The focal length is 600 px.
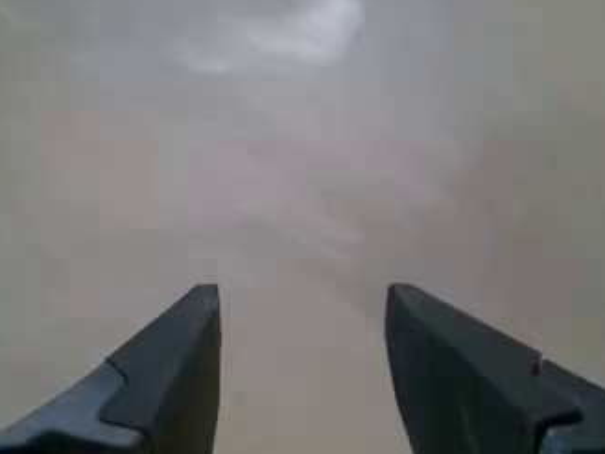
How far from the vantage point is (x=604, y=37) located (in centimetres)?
18.7

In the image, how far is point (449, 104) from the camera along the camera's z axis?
201 mm

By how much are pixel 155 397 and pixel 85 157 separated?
199 mm

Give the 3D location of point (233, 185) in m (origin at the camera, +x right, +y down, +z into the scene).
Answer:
(-0.026, -0.016, 0.224)

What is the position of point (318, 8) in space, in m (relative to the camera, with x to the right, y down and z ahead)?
(0.005, -0.078, 0.211)

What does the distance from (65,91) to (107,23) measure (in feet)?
0.11

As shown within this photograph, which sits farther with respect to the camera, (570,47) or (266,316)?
(266,316)

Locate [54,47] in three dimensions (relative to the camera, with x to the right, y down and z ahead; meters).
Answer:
(-0.105, -0.076, 0.243)

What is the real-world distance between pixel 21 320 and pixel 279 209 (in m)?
0.13

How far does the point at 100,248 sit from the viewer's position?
0.24 metres

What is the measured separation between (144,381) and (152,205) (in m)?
0.17

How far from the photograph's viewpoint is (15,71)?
25.0 centimetres

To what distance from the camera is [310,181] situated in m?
0.22

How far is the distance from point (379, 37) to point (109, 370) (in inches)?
6.54

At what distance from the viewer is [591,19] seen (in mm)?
188

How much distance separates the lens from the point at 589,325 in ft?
0.64

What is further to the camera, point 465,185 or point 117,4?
point 117,4

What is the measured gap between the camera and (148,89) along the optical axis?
23.2 cm

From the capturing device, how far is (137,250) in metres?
0.24

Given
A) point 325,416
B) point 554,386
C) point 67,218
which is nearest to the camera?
point 554,386

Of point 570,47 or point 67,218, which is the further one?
point 67,218

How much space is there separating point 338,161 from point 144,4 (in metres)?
0.10

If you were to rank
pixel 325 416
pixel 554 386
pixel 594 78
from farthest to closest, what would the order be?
pixel 325 416
pixel 594 78
pixel 554 386
